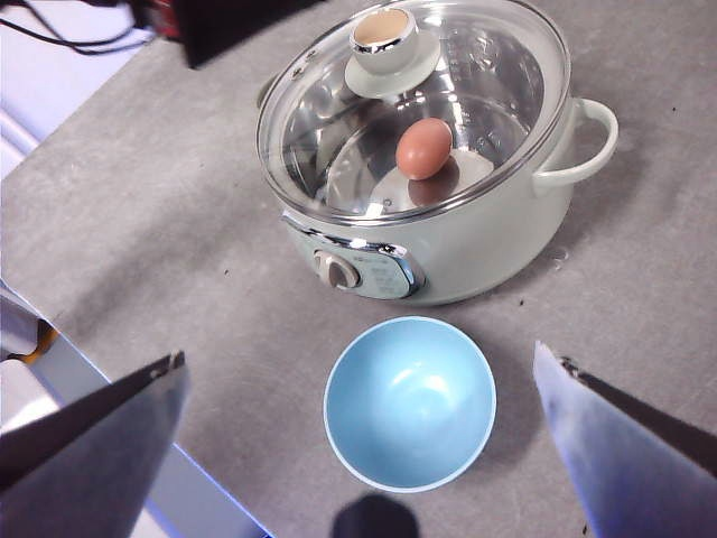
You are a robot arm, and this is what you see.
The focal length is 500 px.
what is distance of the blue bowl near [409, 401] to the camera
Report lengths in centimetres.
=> About 39.1 cm
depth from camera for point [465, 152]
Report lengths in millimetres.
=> About 484 mm
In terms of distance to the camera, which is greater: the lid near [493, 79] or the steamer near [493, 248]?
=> The lid
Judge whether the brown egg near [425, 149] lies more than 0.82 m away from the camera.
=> No
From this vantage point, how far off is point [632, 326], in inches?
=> About 14.9 in
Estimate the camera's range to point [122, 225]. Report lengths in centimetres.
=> About 62.4 cm
